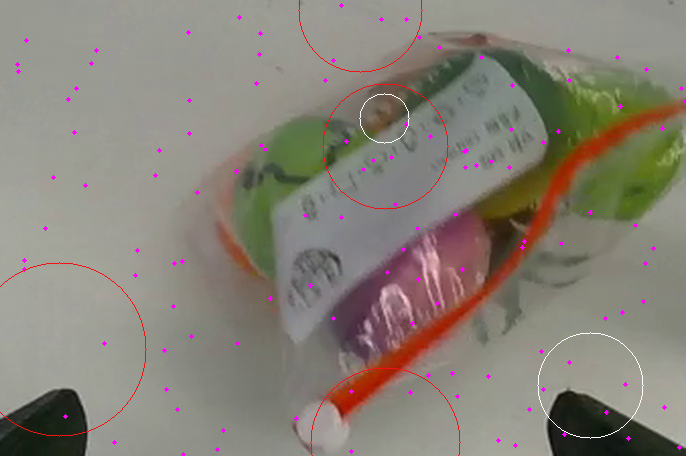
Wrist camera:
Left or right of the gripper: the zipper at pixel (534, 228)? right
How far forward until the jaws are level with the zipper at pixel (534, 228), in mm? 164 millimetres
